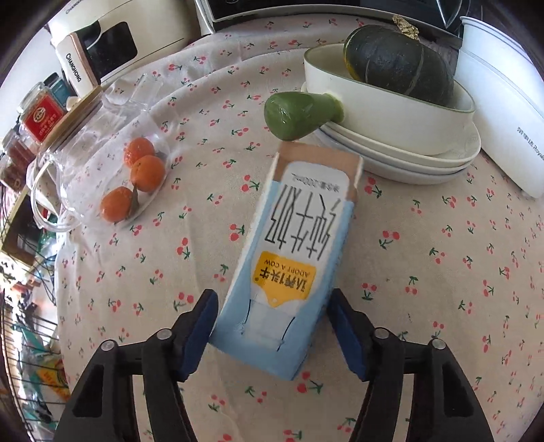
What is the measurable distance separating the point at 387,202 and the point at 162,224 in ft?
0.61

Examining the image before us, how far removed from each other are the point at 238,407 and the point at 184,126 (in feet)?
0.95

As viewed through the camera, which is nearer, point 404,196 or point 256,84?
point 404,196

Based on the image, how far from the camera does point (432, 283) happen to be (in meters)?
0.11

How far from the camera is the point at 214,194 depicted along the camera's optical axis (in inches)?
6.62

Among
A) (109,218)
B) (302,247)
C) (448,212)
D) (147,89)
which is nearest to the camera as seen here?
(302,247)

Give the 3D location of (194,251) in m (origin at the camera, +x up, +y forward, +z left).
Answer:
(-0.009, 0.150, 0.059)

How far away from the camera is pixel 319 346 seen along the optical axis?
11.1 cm

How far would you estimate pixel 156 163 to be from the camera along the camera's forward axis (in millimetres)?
175

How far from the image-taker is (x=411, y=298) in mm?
111

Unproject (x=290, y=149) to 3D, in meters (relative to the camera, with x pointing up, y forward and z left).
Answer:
(0.049, 0.107, -0.009)

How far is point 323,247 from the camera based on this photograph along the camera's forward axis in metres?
0.10

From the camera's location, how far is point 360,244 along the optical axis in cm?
13.1

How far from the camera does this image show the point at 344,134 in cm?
12.0

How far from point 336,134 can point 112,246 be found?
226 millimetres

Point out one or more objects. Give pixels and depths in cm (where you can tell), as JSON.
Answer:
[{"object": "dark green squash", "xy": [398, 65]}, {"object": "white bowl", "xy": [391, 112], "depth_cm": 9.1}, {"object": "glass jug", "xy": [68, 190]}, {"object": "light-blue milk carton", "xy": [299, 231], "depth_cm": 9.8}]

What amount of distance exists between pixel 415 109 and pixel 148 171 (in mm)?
221

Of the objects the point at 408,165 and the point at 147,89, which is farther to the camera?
the point at 147,89
